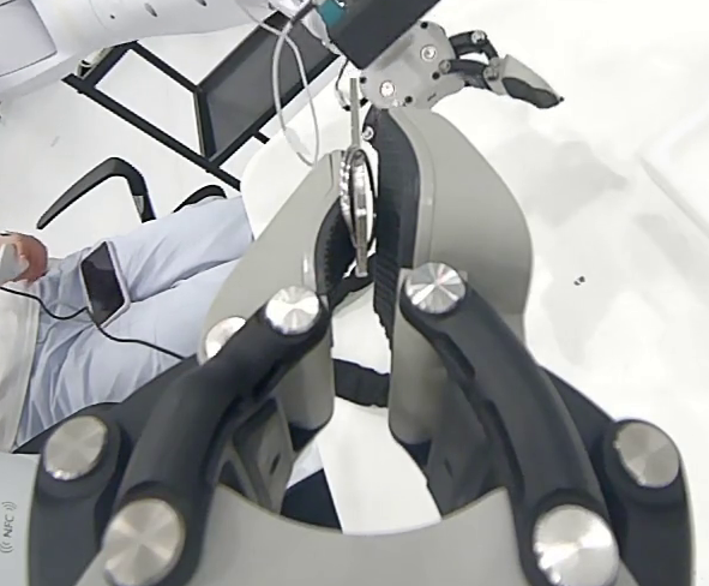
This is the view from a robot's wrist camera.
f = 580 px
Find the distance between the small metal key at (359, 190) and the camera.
Maybe 0.11 metres.

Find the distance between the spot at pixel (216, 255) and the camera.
Maybe 0.96 metres.

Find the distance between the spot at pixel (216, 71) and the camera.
Maybe 1.48 metres.

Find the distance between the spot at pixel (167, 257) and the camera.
Maybe 0.99 metres.

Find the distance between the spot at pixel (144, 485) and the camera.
Maybe 0.07 metres.

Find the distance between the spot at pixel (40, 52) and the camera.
Maybe 0.47 metres.

